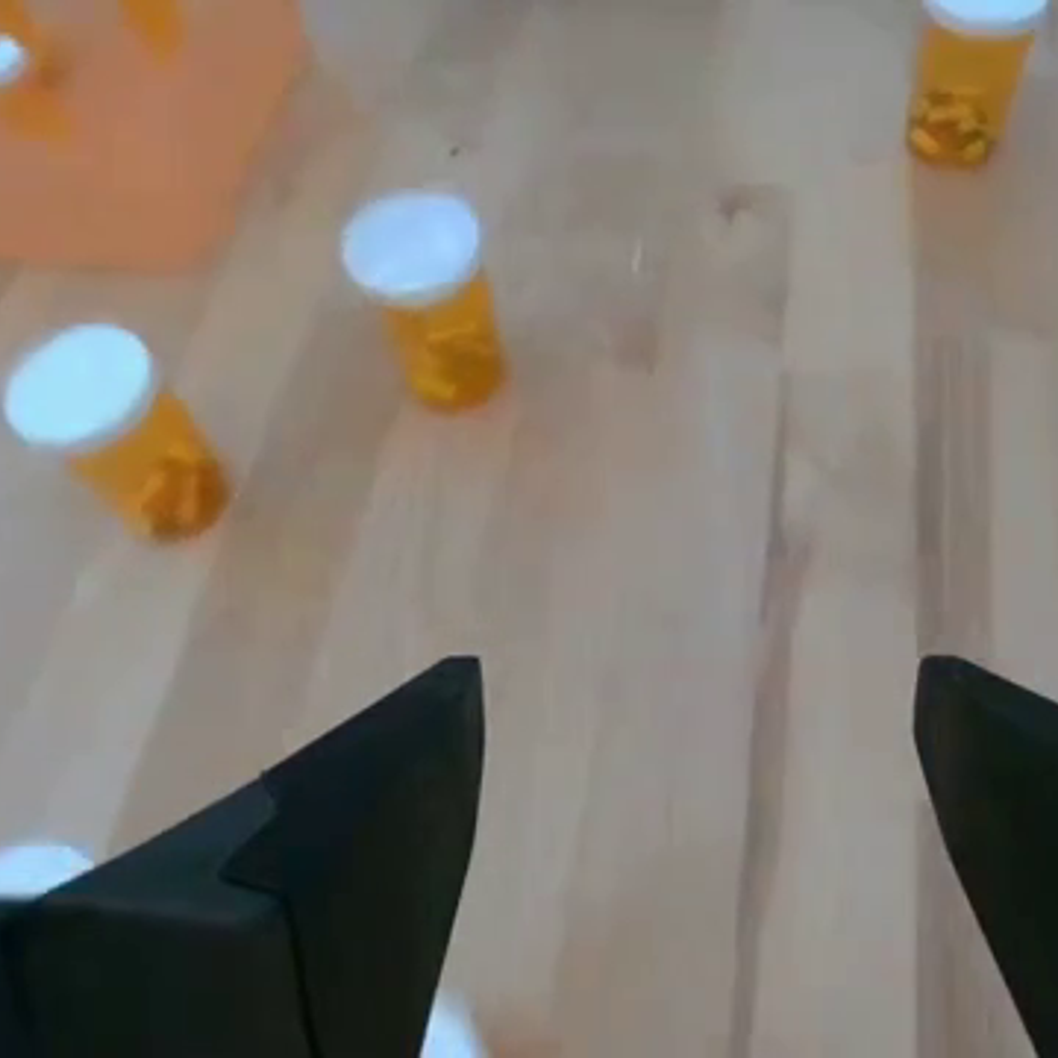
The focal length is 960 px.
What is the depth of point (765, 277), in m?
0.370
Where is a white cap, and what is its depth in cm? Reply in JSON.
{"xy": [412, 233], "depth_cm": 30.5}
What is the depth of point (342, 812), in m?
0.070
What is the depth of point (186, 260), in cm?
40.0
